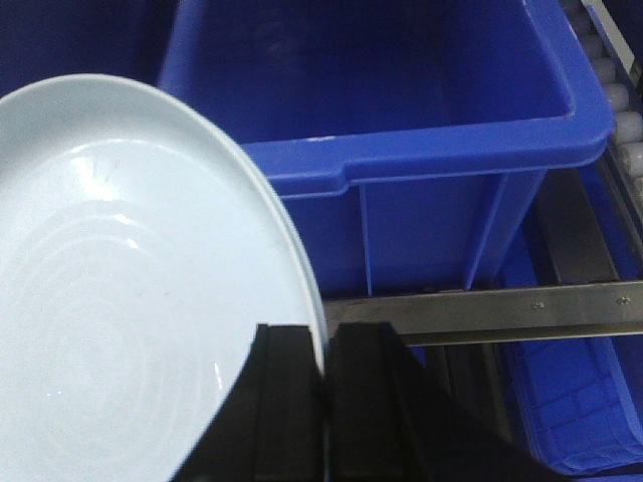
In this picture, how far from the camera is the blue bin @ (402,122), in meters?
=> 0.476
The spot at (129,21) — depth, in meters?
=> 0.521
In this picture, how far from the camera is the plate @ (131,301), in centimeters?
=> 14.6
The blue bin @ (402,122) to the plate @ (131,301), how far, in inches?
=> 14.8
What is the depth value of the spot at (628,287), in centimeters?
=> 33.6
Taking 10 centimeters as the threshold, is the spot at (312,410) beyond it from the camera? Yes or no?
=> No
